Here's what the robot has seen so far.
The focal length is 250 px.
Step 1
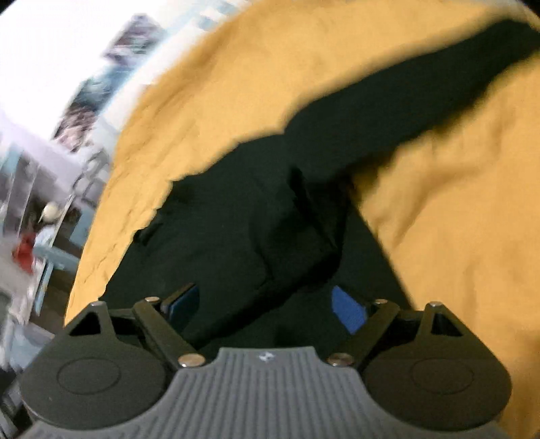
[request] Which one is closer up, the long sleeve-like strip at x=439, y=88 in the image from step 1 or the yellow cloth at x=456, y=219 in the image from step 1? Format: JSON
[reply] {"estimate": "yellow cloth"}
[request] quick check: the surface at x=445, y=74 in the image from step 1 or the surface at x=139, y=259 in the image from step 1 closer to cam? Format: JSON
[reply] {"estimate": "surface at x=445, y=74 in the image from step 1"}
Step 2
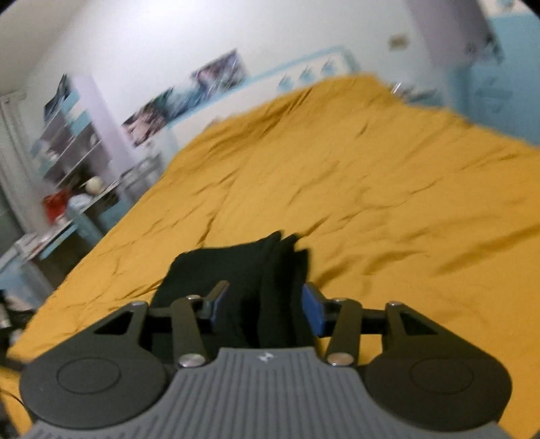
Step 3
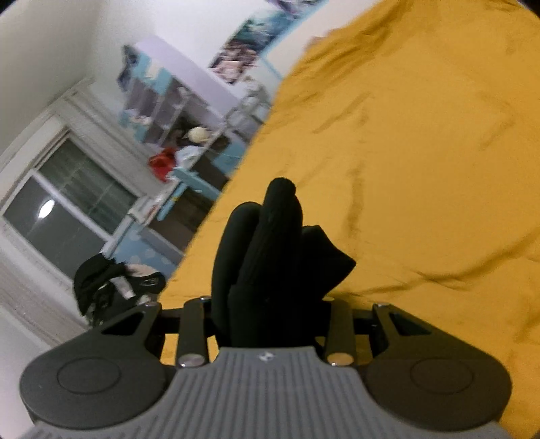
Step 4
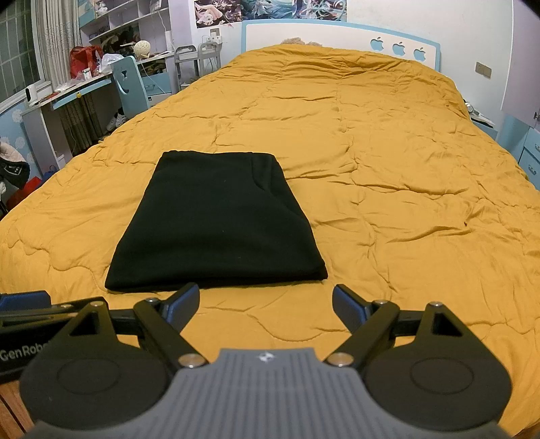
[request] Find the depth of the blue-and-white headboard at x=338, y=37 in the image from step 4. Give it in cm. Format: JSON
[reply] {"estimate_cm": 148.7}
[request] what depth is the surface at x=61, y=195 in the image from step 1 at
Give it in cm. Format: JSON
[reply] {"estimate_cm": 170.0}
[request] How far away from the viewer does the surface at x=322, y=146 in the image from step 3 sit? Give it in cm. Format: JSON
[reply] {"estimate_cm": 75.9}
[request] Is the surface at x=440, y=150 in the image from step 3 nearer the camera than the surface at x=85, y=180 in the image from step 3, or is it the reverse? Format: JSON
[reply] {"estimate": "surface at x=440, y=150 in the image from step 3"}
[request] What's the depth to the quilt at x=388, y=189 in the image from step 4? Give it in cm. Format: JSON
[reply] {"estimate_cm": 47.6}
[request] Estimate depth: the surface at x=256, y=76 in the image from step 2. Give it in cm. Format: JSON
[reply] {"estimate_cm": 171.8}
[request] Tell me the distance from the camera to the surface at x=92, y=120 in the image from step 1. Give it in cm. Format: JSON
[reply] {"estimate_cm": 154.3}
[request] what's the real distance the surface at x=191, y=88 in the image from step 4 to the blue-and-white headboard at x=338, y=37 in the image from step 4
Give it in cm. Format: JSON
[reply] {"estimate_cm": 124.9}
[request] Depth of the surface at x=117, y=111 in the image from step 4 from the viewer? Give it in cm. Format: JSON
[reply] {"estimate_cm": 213.8}
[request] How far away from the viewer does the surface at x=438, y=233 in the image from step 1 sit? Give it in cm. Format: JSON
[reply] {"estimate_cm": 12.8}
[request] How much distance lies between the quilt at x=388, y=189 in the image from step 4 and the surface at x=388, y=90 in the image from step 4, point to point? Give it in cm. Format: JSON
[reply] {"estimate_cm": 112.6}
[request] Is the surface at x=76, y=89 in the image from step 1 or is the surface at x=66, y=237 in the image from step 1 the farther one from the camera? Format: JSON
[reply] {"estimate": "surface at x=66, y=237 in the image from step 1"}
